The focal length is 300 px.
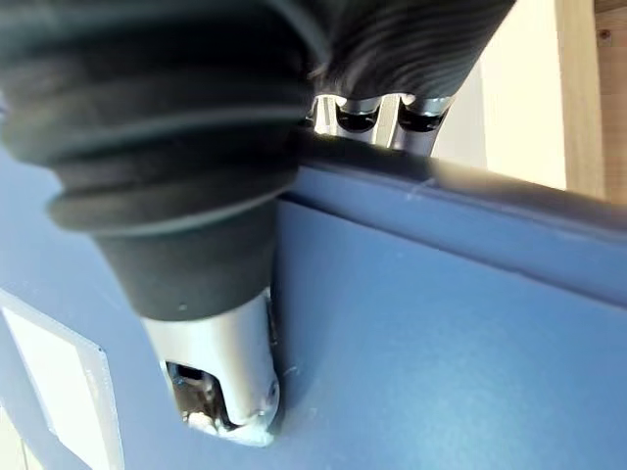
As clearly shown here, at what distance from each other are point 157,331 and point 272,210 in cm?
4.2

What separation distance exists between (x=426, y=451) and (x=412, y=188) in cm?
7.0

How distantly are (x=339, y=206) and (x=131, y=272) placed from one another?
48 millimetres

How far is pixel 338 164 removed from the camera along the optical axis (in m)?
0.068

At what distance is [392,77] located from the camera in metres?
0.079

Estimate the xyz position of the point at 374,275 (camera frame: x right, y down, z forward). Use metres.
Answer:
(0.017, 0.007, 0.070)

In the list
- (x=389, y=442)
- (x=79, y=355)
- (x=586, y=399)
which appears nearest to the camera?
(x=586, y=399)

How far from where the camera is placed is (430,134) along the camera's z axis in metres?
0.117

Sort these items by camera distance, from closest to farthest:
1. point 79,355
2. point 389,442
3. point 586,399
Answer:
point 586,399 < point 389,442 < point 79,355

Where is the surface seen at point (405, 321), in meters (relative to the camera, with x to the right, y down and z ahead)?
(0.024, 0.018, 0.070)

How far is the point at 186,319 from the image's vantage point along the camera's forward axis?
7.1 cm

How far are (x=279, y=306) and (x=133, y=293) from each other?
0.120 ft

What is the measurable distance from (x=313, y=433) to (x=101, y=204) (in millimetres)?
88

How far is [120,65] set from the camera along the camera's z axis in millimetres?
43

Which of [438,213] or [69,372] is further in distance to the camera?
[69,372]

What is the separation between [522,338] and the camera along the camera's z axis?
0.061m

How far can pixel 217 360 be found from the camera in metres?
0.077

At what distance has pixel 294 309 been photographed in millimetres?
83

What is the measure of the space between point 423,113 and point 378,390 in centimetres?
9.4

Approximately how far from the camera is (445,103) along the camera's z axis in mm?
103

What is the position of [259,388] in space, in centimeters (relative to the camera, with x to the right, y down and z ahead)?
(-1.3, 4.1, 8.5)

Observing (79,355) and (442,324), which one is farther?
(79,355)

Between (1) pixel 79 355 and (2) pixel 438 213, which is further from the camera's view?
(1) pixel 79 355
